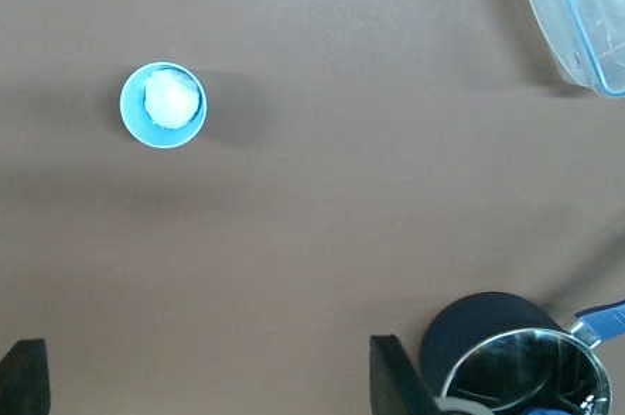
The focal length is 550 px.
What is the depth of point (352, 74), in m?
0.559
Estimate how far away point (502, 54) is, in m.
0.554
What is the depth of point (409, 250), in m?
0.598
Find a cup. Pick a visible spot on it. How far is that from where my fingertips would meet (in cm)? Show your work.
Where the fingertips would meet: at (210, 343), depth: about 16.4 cm
Cup: at (140, 124), depth: about 54.2 cm
Ahead = object depth - fingertip depth = 54.2 - 16.4 = 37.8 cm
Right of the fingertips: about -9.4 cm
Down from the fingertips: about -7.9 cm
Straight-line distance = sqrt(ahead^2 + right^2 + down^2) = sqrt(37.8^2 + (-9.4)^2 + (-7.9)^2) = 39.7 cm
